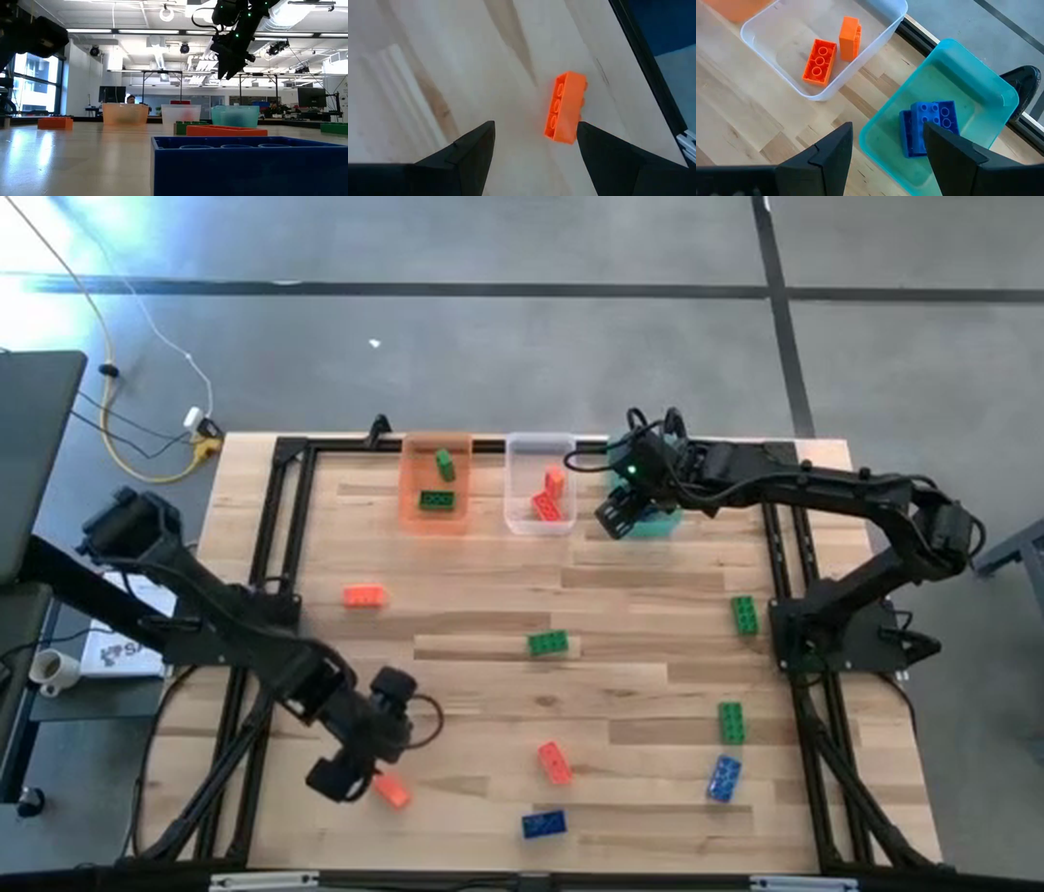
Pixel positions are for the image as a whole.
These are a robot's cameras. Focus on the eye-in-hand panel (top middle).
* **end effector lateral offset to the red-orange block at x=566, y=106:** right: 2.7 cm
* **remaining gripper advance to the red-orange block at x=566, y=106:** 4.5 cm
